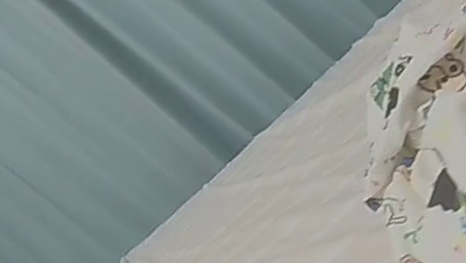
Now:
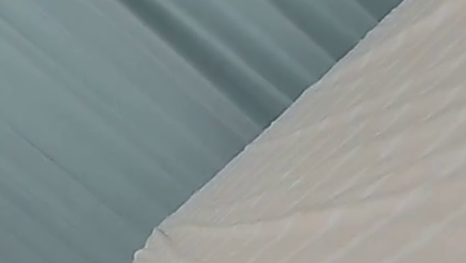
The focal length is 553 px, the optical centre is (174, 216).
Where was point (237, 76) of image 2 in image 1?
[200, 113]
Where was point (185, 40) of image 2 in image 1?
[151, 77]
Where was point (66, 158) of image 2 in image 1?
[43, 185]
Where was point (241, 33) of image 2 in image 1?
[204, 72]
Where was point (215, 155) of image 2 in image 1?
[183, 185]
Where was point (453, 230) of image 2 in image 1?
out of view
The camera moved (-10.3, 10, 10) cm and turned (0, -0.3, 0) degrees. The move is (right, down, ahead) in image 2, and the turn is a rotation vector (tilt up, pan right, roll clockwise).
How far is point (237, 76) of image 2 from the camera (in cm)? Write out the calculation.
Match in image 1: (200, 113)
Lens distortion: small
Without the rotation = (200, 113) rotated by (0, 0.3, 0) degrees = (203, 113)
Shift in y = 113 - 76 = 37 px
Pixels from centre = 113 - 216 = -103 px
Depth = (focal length * move down - pixels from centre * move ahead) / shift = (553 * 10 - (-103) * 10) / 37 = (5530 - (-1030)) / 37 = 6560 / 37 = 177.3 cm
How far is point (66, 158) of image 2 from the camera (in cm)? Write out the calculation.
Match in image 1: (43, 185)
Lens distortion: small
Without the rotation = (43, 185) rotated by (0, 0.3, 0) degrees = (46, 185)
Shift in y = 185 - 158 = 27 px
Pixels from centre = 185 - 216 = -31 px
Depth = (focal length * move down - pixels from centre * move ahead) / shift = (553 * 10 - (-31) * 10) / 27 = (5530 - (-310)) / 27 = 5840 / 27 = 216.3 cm
